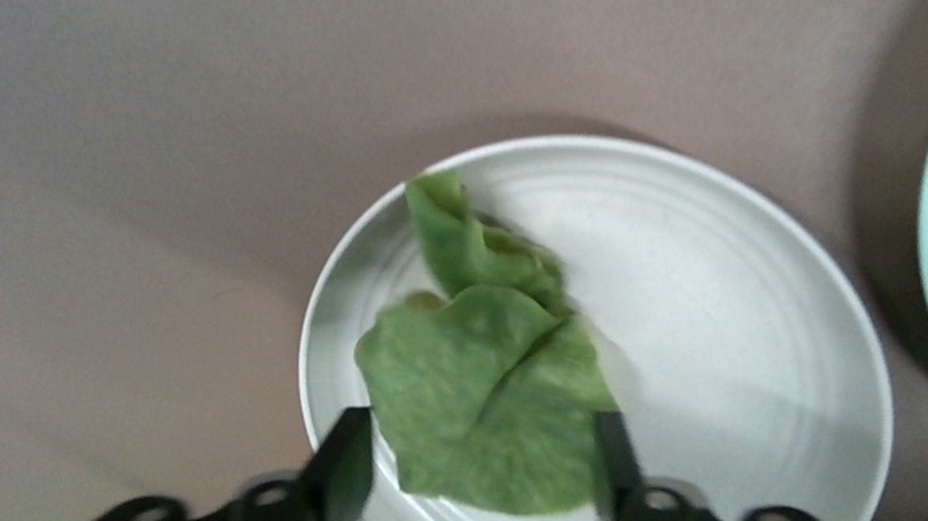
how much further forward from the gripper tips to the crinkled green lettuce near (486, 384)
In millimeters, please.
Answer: 52
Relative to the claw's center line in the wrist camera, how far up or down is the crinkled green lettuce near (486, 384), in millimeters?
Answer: 2 up
